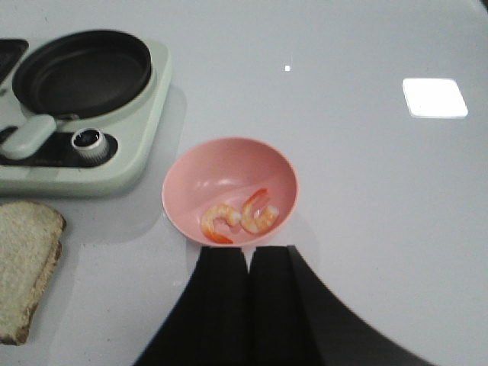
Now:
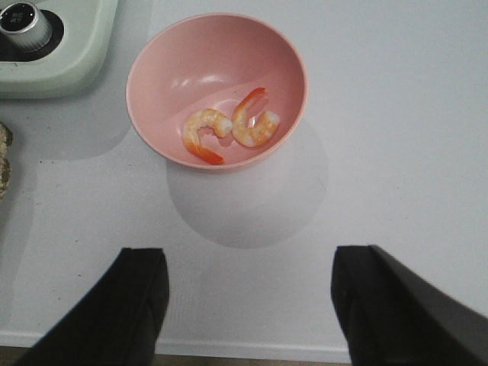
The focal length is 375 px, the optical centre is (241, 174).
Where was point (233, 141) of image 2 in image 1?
[241, 229]
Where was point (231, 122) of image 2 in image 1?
[240, 214]
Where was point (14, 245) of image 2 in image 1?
[55, 314]
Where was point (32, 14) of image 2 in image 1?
[97, 136]
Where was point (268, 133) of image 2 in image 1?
[269, 222]
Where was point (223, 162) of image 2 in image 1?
[232, 243]
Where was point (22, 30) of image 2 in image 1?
[89, 147]
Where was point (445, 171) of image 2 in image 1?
[414, 258]
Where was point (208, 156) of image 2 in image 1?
[220, 240]
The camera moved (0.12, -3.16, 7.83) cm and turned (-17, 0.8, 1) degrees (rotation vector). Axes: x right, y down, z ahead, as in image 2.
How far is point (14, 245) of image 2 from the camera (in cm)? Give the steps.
In image 1: (55, 314)
Lens distortion: small
Without the rotation = (55, 314) rotated by (17, -0.8, -1) degrees = (62, 200)
Disparity in x = 62 − 14 = 48 px
Pixels from centre = 62 − 241 = -179 px
Depth = (focal length × move right − pixels from centre × move ahead) / disparity = (375 × 0.12 − (-179) × 7.83) / 48 = (45 − (-1401.57)) / 48 = 1446.57 / 48 = 30.1 cm
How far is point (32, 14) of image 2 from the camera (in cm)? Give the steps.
In image 1: (97, 136)
Lens distortion: small
Without the rotation = (97, 136) rotated by (17, -0.8, -1) degrees = (78, 19)
Disparity in x = 78 − 32 = 46 px
Pixels from centre = 78 − 241 = -163 px
Depth = (focal length × move right − pixels from centre × move ahead) / disparity = (375 × 0.12 − (-163) × 7.83) / 46 = (45 − (-1276.29)) / 46 = 1321.29 / 46 = 28.7 cm
